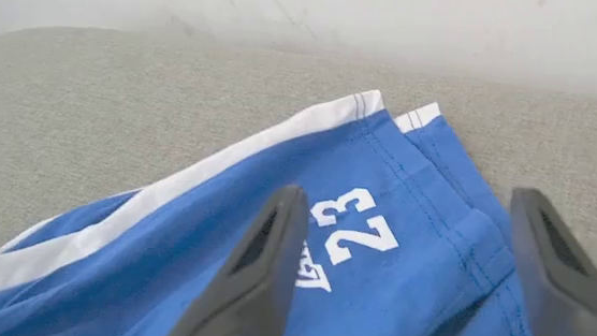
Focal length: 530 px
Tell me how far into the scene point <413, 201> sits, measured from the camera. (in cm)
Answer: I'd estimate 25.5cm.
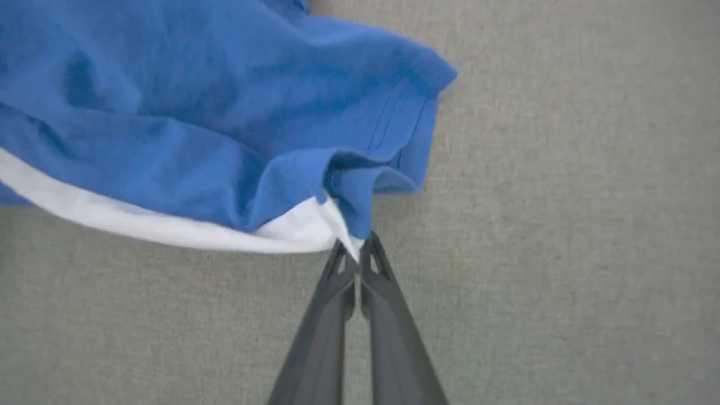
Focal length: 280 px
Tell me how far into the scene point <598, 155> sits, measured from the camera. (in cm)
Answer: I'd estimate 14.3cm.
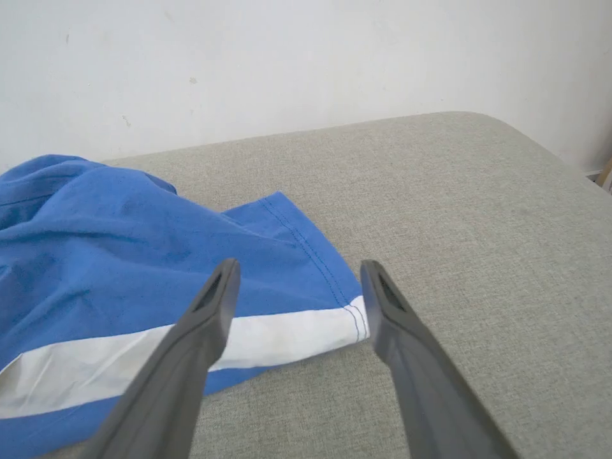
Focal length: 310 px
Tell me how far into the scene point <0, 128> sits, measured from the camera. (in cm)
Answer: I'd estimate 47.7cm.
